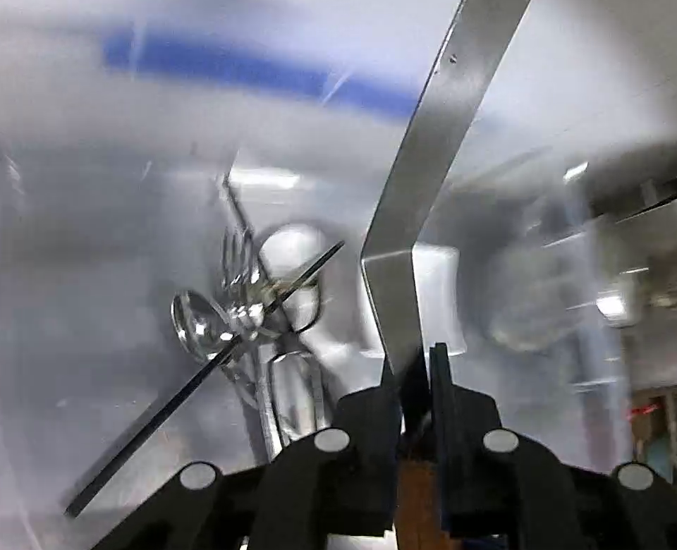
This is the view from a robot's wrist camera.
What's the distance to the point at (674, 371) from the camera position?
Close to 39.4 cm.
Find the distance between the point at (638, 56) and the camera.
Depth: 22.8 cm.
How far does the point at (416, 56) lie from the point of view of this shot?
About 22.8 cm.
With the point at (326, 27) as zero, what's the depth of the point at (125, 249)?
6.2 cm behind.
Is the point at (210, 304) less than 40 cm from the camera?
Yes.
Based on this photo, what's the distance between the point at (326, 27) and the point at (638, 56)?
22.5 cm or so.
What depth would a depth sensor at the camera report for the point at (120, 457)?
22.8 cm, roughly.
